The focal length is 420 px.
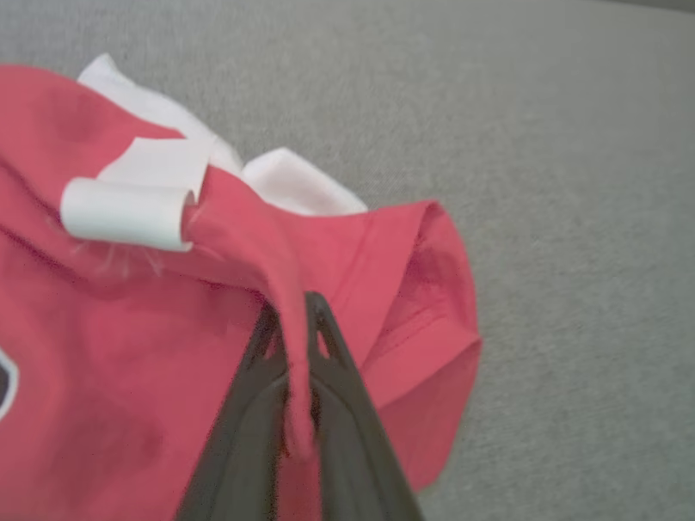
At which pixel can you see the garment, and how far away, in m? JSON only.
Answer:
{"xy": [71, 376], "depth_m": 0.086}

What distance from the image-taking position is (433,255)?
0.447 ft

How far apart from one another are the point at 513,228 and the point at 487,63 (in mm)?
108

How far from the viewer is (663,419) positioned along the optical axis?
172mm

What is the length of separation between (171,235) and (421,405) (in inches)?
3.49

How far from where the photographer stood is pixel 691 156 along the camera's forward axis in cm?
24.2

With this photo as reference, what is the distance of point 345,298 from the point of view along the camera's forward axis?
0.393 feet

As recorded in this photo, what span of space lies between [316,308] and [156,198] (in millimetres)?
48

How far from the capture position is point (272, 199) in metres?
0.151

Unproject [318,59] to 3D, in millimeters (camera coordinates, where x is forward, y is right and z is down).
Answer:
(217, -15, -103)

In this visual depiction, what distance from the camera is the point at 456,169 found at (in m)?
0.200

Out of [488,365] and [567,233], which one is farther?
[567,233]

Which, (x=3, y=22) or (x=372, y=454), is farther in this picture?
(x=3, y=22)

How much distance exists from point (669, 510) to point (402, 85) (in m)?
0.212

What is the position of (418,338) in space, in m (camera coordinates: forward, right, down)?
(0.128, 0.021, 0.023)

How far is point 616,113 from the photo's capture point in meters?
0.245

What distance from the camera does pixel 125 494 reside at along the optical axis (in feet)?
0.274

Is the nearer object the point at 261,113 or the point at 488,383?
the point at 488,383
